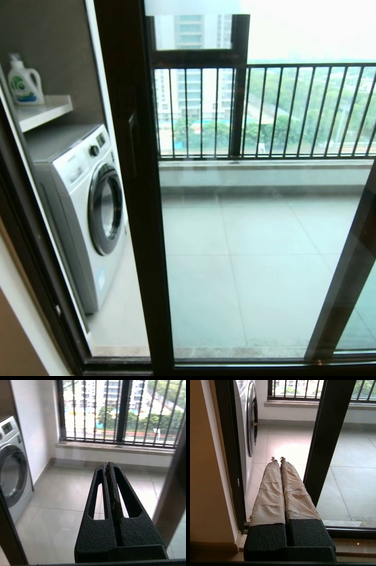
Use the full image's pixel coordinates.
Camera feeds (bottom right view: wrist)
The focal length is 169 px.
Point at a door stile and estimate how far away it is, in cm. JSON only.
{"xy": [326, 436], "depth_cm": 55.6}
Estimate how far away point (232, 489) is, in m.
0.76
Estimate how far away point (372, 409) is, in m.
0.55
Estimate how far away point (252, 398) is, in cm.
97.3
